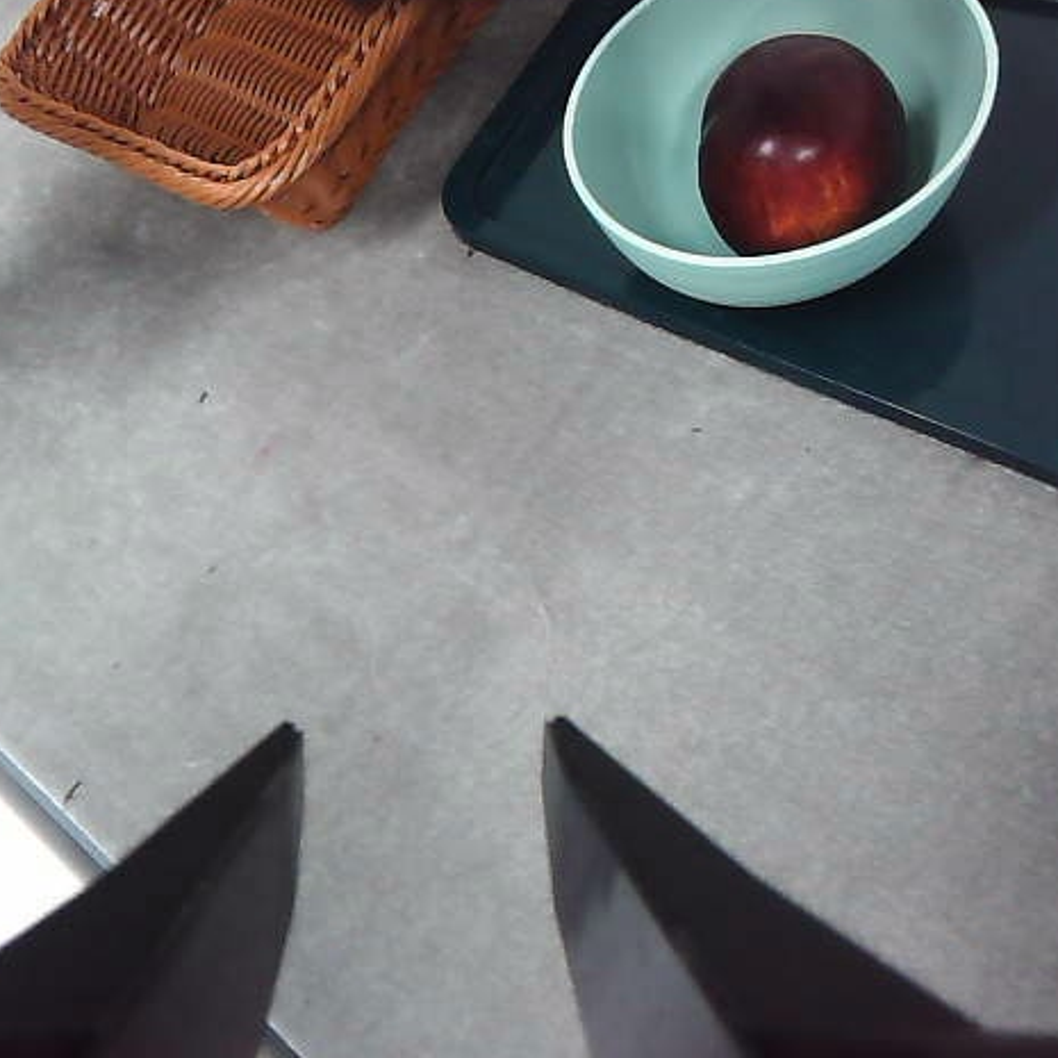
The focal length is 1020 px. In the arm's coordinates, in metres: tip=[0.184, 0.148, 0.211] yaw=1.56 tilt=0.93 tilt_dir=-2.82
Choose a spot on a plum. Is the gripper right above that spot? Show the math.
Plum: pixel (806, 137)
Spot straight below the gripper: (698, 926)
Gap right in the image: about 0.065 m
Gap up in the image: about 0.197 m
Image right, in the arm's axes = (cos(yaw), sin(yaw)) = (cos(1.56), sin(1.56)) = (0.011, 1.000)
Image up, in the arm's axes = (-sin(yaw), cos(yaw)) = (-1.000, 0.011)
Move = gap right * image right + gap up * image up = 0.065 * (0.011, 1.000) + 0.197 * (-1.000, 0.011) = (-0.196, 0.067) m
New position = tip + move = (0.184, 0.148) + (-0.196, 0.067) = (-0.012, 0.215) m
Distance to move = sqrt((-0.196)^2 + 0.067^2) = 0.207 m
Lined up (within 0.02 m)? 0.207 >= 0.02, so no
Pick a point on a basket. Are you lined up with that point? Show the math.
Basket: pixel (230, 67)
Spot straight below the gripper: (698, 926)
Gap right in the image: about -0.162 m
Gap up in the image: about 0.370 m
Image right, in the arm's axes = (cos(yaw), sin(yaw)) = (cos(1.56), sin(1.56)) = (0.011, 1.000)
Image up, in the arm's axes = (-sin(yaw), cos(yaw)) = (-1.000, 0.011)
Move = gap right * image right + gap up * image up = -0.162 * (0.011, 1.000) + 0.370 * (-1.000, 0.011) = (-0.372, -0.158) m
New position = tip + move = (0.184, 0.148) + (-0.372, -0.158) = (-0.188, -0.010) m
Distance to move = sqrt((-0.372)^2 + (-0.158)^2) = 0.404 m
Lined up (within 0.02 m)? 0.404 >= 0.02, so no
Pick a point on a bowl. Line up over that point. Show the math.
Bowl: pixel (649, 185)
Spot straight below the gripper: (698, 926)
Gap right in the image: about 0.018 m, after correcting for the viewing angle (in raw pixels, the point is left of the landing spot)
Gap up in the image: about 0.224 m
Image right, in the arm's axes = (cos(yaw), sin(yaw)) = (cos(1.56), sin(1.56)) = (0.011, 1.000)
Image up, in the arm's axes = (-sin(yaw), cos(yaw)) = (-1.000, 0.011)
Move = gap right * image right + gap up * image up = 0.018 * (0.011, 1.000) + 0.224 * (-1.000, 0.011) = (-0.224, 0.020) m
New position = tip + move = (0.184, 0.148) + (-0.224, 0.020) = (-0.040, 0.168) m
Distance to move = sqrt((-0.224)^2 + 0.020^2) = 0.225 m
Lined up before the move (within 0.02 m)? 0.225 >= 0.02, so no
